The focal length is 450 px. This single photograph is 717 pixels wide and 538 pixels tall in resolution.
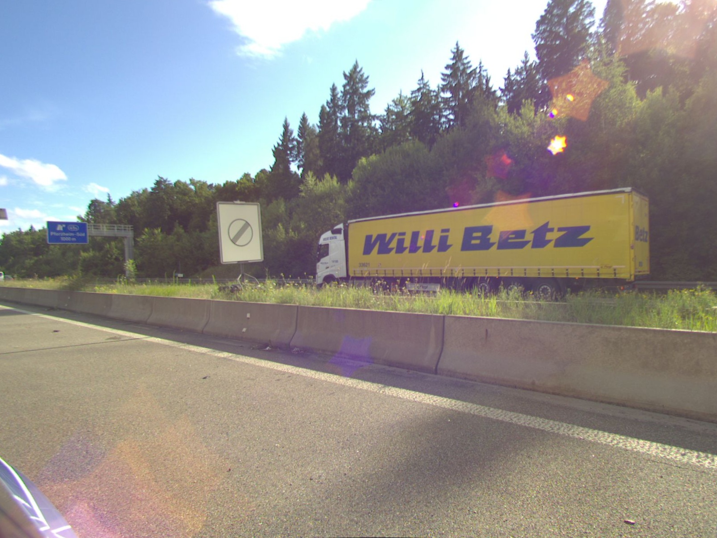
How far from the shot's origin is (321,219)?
136 ft

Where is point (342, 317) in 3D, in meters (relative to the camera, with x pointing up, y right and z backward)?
(-0.85, -0.29, -8.14)

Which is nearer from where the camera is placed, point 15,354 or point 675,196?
point 15,354

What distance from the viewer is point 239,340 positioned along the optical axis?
10082 millimetres

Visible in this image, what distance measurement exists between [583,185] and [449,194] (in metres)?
8.30

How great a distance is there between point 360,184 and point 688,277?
26.7 metres

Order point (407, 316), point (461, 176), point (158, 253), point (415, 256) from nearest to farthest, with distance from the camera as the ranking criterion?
point (407, 316) < point (415, 256) < point (461, 176) < point (158, 253)

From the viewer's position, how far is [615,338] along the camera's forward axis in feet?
16.3

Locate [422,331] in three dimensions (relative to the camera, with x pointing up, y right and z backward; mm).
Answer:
(-923, 990, -6796)

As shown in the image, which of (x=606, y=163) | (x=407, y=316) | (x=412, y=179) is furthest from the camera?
(x=412, y=179)

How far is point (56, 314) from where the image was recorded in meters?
19.1

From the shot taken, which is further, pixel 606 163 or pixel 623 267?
pixel 606 163

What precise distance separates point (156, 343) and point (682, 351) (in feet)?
31.4

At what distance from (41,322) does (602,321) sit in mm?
17104

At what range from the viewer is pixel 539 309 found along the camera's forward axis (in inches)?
279

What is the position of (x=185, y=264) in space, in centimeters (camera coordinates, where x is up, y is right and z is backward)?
(62, -2329, -6160)

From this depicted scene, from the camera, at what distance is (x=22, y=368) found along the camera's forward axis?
7.60 m

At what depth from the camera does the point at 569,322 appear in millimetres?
5393

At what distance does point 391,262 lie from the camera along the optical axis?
71.6 feet

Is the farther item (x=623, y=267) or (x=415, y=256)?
(x=415, y=256)

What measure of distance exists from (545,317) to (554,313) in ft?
0.52

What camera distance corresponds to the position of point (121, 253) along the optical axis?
79.2m

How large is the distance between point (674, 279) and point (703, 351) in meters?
13.2
